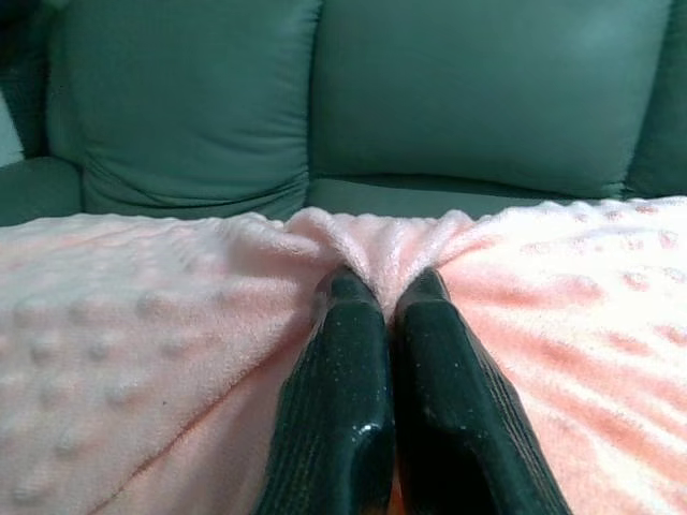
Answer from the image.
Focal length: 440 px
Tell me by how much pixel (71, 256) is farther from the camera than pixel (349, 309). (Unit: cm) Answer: 10.9 centimeters
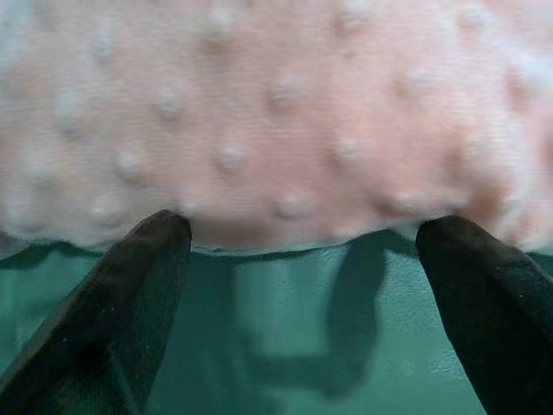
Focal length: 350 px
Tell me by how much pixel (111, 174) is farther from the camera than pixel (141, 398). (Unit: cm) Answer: 2.3 centimeters
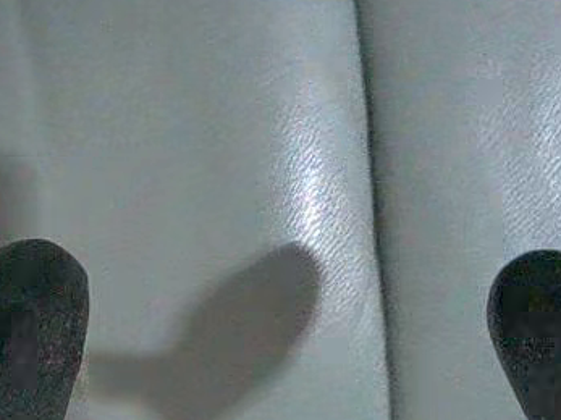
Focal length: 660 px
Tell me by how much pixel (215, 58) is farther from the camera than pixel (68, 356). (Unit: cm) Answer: 9.2 centimeters
